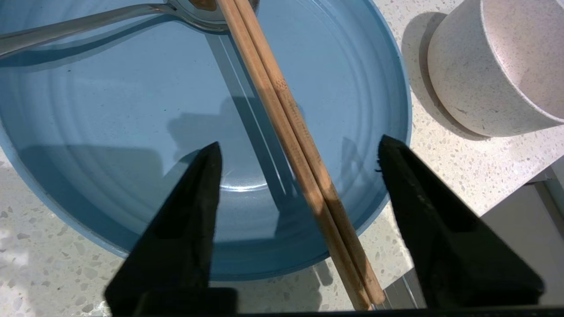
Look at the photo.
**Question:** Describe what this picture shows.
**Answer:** An open black gripper is above a round blue plate with wooden chopsticks and a metal spoon on it, next to a pale cup on a speckled light counter.

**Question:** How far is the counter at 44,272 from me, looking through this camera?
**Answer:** It's 0.111 meters away.

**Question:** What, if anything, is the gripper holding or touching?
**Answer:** Nothing; its jaws are open

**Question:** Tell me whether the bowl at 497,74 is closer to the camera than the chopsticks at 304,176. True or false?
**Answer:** False.

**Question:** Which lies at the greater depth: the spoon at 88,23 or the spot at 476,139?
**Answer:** The spot at 476,139 is the more distant one.

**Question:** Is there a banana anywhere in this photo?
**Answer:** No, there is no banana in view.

